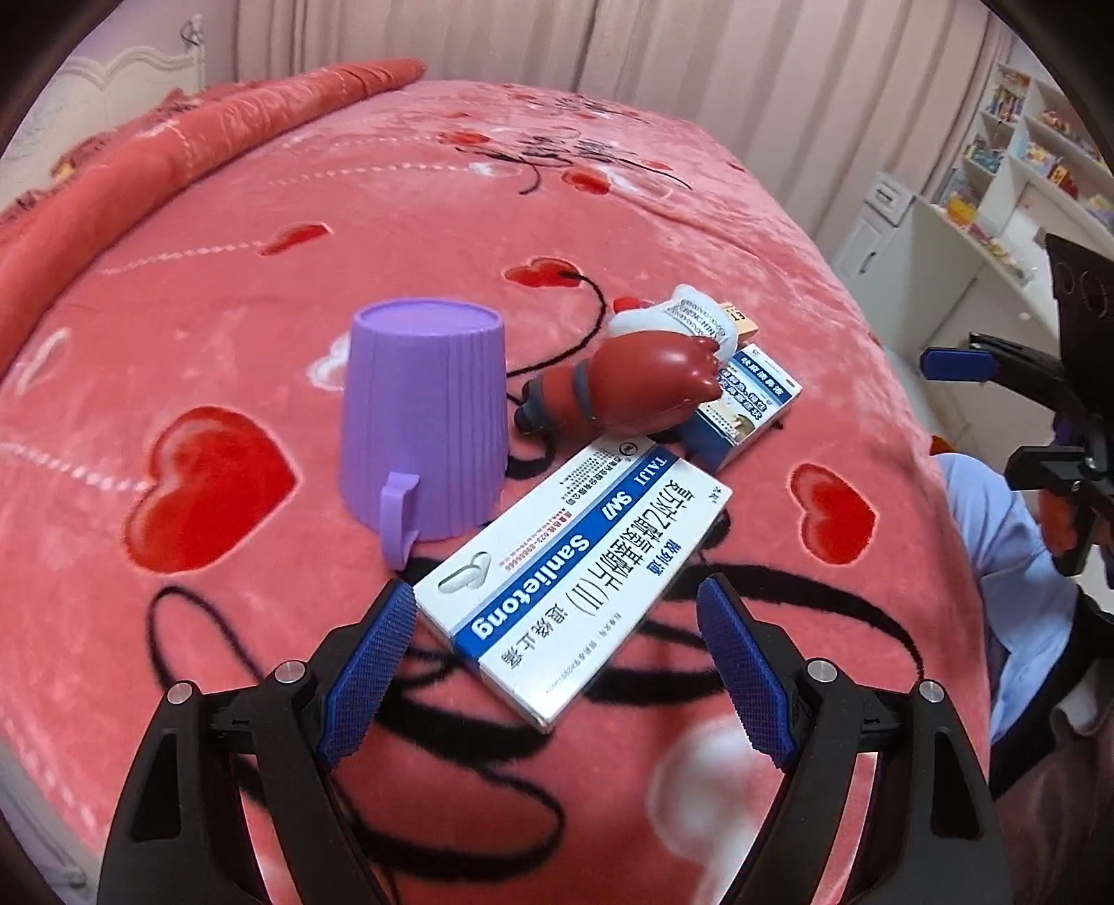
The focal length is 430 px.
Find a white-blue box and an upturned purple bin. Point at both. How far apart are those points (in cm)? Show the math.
White-blue box: pixel (577, 557), depth ≈ 13.2 cm
Upturned purple bin: pixel (425, 425), depth ≈ 13.3 cm
Offset in the image plane ≈ 6.4 cm
Depth offset = 13.3 - 13.2 = 0.1 cm
Distance = √(offset in the image plane² + depth offset²) = √(6.4² + 0.1²) = 6.4 cm
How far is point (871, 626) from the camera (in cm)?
14.9
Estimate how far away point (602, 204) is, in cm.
34.6
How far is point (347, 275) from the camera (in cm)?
23.0
